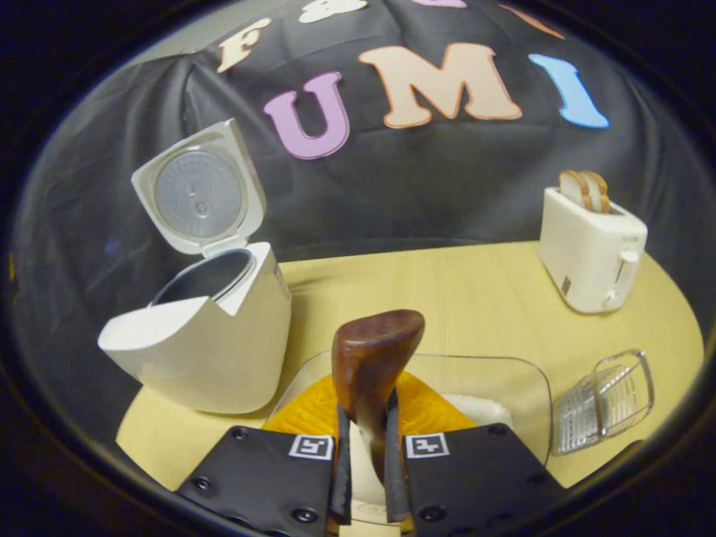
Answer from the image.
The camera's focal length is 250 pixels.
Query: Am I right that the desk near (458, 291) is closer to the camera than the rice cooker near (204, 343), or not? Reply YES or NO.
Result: NO
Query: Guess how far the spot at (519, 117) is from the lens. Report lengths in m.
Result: about 0.373 m
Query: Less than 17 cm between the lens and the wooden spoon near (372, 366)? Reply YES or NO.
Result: YES
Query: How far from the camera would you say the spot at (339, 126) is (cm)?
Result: about 54.3 cm
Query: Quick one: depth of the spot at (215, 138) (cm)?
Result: about 26.4 cm
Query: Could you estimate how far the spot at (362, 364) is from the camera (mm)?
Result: about 75 mm
